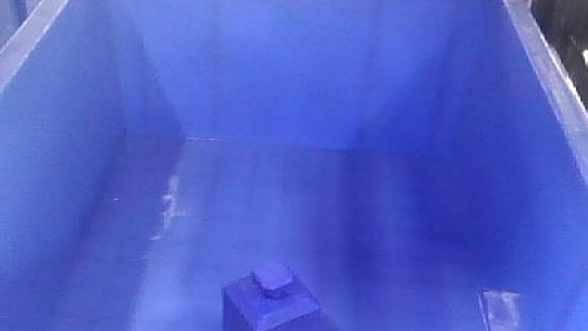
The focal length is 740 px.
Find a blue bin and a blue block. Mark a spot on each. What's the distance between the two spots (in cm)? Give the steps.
Blue bin: pixel (196, 118), depth ≈ 69.1 cm
Blue block: pixel (272, 315), depth ≈ 42.5 cm
Difference across the image ≈ 17.6 cm
Depth difference = 69.1 − 42.5 = 26.6 cm
Straight-line distance = √(difference across the image² + depth difference²) = √(17.6² + 26.6²) = 31.9 cm
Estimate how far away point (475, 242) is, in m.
0.587
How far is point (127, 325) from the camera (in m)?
0.504
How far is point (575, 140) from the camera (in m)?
0.412
